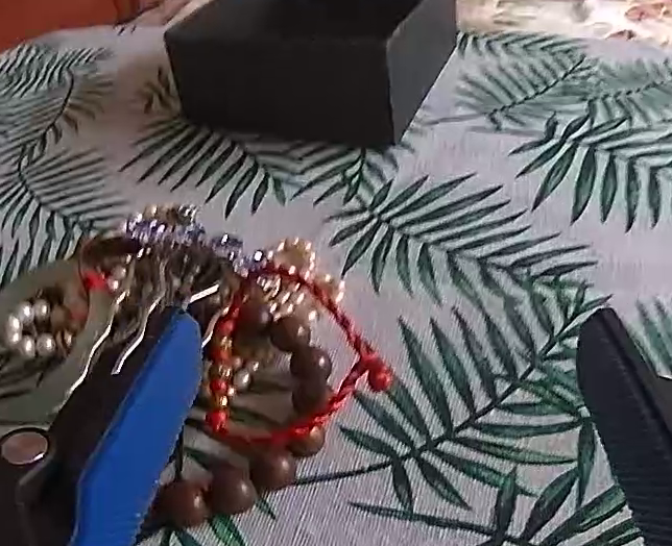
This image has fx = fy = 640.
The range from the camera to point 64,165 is 0.337 m.
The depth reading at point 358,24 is 0.386 m.
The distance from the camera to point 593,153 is 0.284 m.
